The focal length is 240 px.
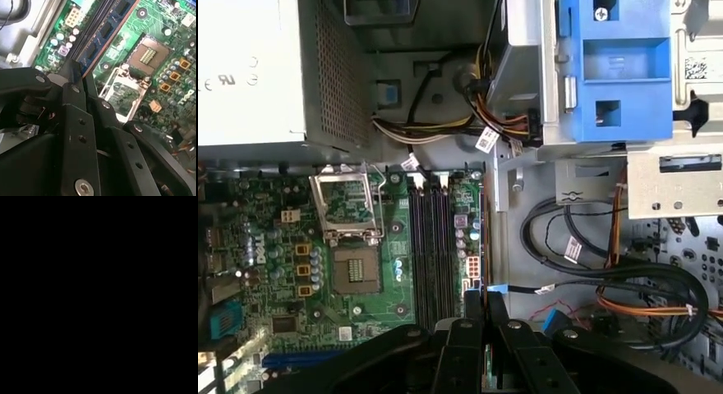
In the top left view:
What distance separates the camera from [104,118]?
0.12 metres

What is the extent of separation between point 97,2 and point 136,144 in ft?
0.65

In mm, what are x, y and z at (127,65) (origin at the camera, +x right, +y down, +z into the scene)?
(36, -41, 300)

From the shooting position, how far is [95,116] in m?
0.12

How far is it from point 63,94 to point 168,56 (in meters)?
0.21

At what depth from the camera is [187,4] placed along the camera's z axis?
26.7 cm

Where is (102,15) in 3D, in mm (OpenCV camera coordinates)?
(5, -91, 257)

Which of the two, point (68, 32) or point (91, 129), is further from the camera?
point (68, 32)

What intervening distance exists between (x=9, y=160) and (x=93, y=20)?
21.8 cm

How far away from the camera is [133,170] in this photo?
0.08 meters

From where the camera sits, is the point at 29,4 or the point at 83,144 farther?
the point at 29,4

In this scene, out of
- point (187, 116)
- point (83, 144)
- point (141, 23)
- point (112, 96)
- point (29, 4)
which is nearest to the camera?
point (83, 144)

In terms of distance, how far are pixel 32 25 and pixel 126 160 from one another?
23.4 centimetres

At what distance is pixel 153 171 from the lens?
10.6 cm

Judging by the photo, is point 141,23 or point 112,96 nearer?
point 141,23

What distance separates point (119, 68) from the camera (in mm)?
299

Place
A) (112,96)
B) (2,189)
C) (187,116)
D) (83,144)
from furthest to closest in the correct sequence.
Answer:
1. (187,116)
2. (112,96)
3. (83,144)
4. (2,189)

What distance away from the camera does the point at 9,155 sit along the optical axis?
7.0 cm

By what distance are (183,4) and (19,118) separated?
236 mm

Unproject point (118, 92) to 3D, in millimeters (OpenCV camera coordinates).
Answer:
(26, -8, 321)

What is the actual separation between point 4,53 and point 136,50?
16.4 centimetres

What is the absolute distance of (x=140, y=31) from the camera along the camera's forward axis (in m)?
0.28

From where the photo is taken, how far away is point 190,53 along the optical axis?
0.30 m
